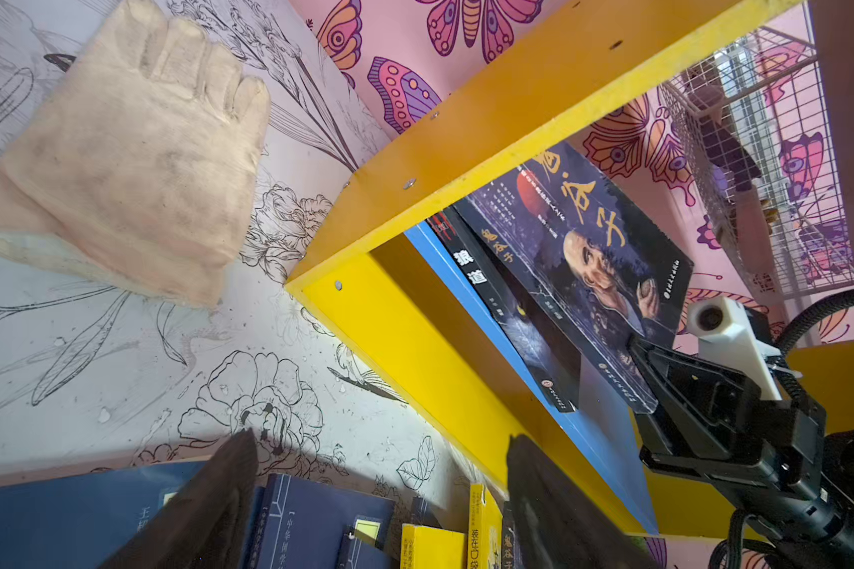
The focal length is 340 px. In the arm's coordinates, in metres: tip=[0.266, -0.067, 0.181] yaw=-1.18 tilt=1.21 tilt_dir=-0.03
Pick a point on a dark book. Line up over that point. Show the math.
Dark book: at (580, 258)
Going straight down, the gripper lands at: (162, 475)
Error right in the image ≈ 0.176 m
Error up in the image ≈ 0.124 m
Image right, in the arm's axes = (cos(yaw), sin(yaw)) = (cos(-1.18), sin(-1.18)) = (0.381, -0.925)
Image up, in the arm's axes = (-sin(yaw), cos(yaw)) = (0.925, 0.381)
Move = error right × image right + error up × image up = 0.176 × (0.381, -0.925) + 0.124 × (0.925, 0.381) = (0.182, -0.116) m
New position = tip + move = (0.266, -0.067) + (0.182, -0.116) = (0.448, -0.183) m
Length of the move = √(0.182² + (-0.116)²) = 0.216 m
Already lined up (within 0.02 m)? 0.216 ≥ 0.02, so no
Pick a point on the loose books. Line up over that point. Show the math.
Loose books: at (73, 524)
Going straight down, the gripper lands at: (162, 475)
Error right in the image ≈ -0.032 m
Error up in the image ≈ -0.019 m
Image right, in the arm's axes = (cos(yaw), sin(yaw)) = (cos(-1.18), sin(-1.18)) = (0.381, -0.925)
Image up, in the arm's axes = (-sin(yaw), cos(yaw)) = (0.925, 0.381)
Move = error right × image right + error up × image up = -0.032 × (0.381, -0.925) + (-0.019) × (0.925, 0.381) = (-0.030, 0.022) m
New position = tip + move = (0.266, -0.067) + (-0.030, 0.022) = (0.236, -0.045) m
Length of the move = √((-0.030)² + 0.022²) = 0.037 m
Already lined up (within 0.02 m)? 0.037 ≥ 0.02, so no
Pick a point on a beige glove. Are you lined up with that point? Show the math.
Beige glove: at (125, 150)
Going straight down, the gripper lands at: (162, 475)
Error right in the image ≈ -0.077 m
Error up in the image ≈ 0.180 m
Image right, in the arm's axes = (cos(yaw), sin(yaw)) = (cos(-1.18), sin(-1.18)) = (0.381, -0.925)
Image up, in the arm's axes = (-sin(yaw), cos(yaw)) = (0.925, 0.381)
Move = error right × image right + error up × image up = -0.077 × (0.381, -0.925) + 0.180 × (0.925, 0.381) = (0.137, 0.140) m
New position = tip + move = (0.266, -0.067) + (0.137, 0.140) = (0.403, 0.073) m
Length of the move = √(0.137² + 0.140²) = 0.196 m
Lined up (within 0.02 m)? 0.196 ≥ 0.02, so no
